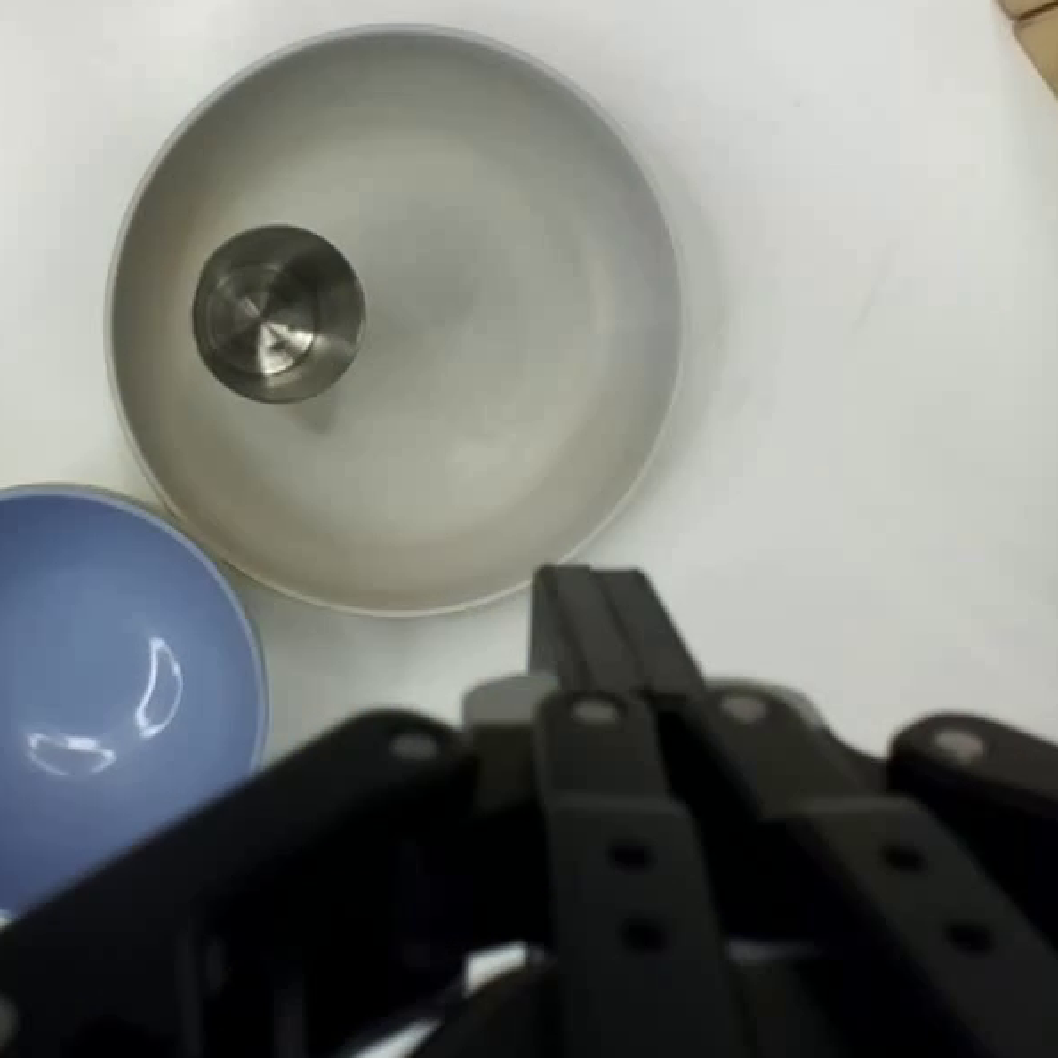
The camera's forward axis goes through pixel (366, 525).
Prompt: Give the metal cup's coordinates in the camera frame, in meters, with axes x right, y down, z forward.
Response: [-0.030, -0.071, 0.448]

